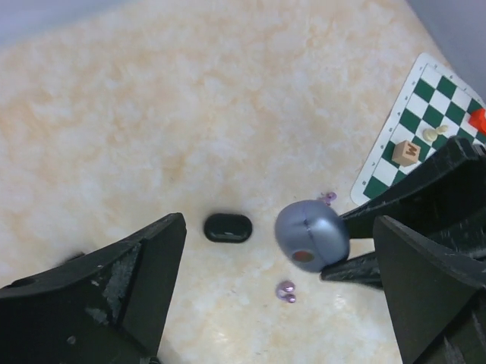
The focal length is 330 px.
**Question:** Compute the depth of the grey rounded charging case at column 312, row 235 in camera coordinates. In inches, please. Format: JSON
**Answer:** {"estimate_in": 8.3}

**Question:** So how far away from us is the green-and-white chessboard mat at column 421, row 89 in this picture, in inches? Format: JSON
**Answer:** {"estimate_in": 23.5}

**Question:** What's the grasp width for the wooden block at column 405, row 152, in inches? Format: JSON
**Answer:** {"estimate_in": 1.5}

